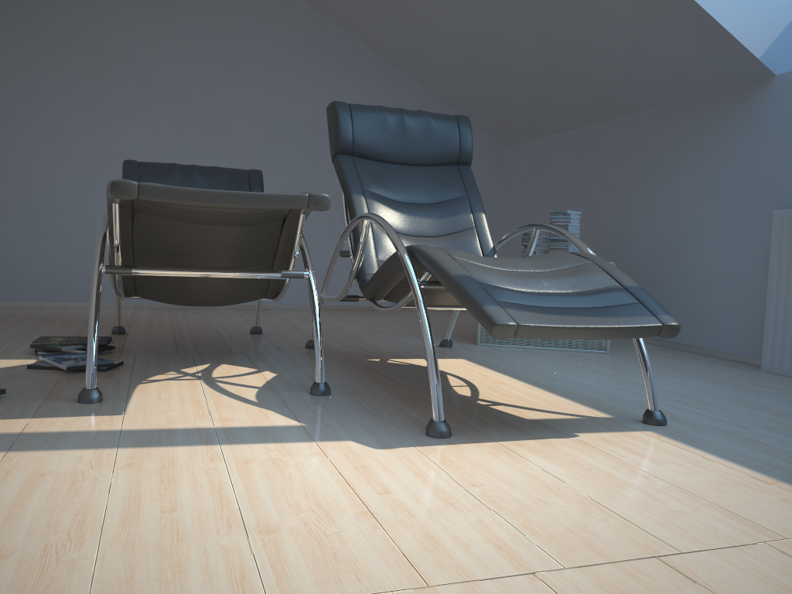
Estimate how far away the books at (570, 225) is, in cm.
406.6
